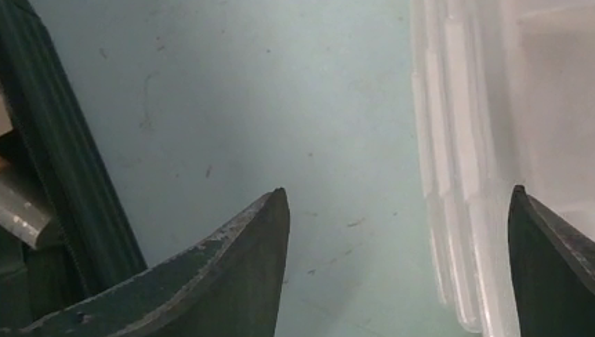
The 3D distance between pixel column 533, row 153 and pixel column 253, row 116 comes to 26 cm.
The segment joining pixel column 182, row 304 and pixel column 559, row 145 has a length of 14 cm.
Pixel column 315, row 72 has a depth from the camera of 41 cm.
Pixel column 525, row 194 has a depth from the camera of 13 cm.
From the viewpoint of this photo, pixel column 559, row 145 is 18 cm away.
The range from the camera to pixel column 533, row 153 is 18 cm.
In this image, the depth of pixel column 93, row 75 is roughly 42 cm.
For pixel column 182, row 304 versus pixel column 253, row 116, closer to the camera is pixel column 182, row 304.
